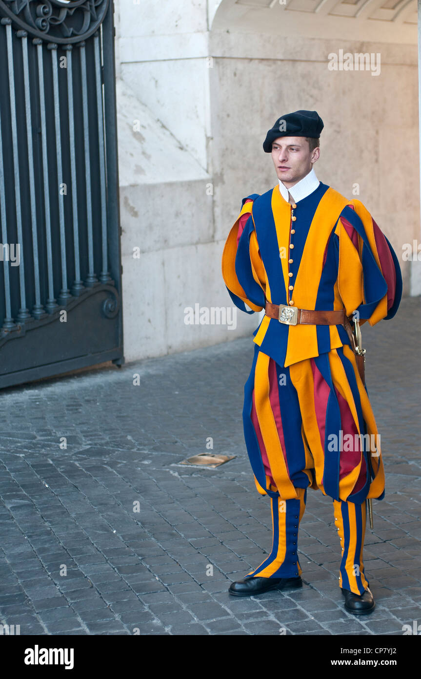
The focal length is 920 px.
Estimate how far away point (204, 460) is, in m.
5.504
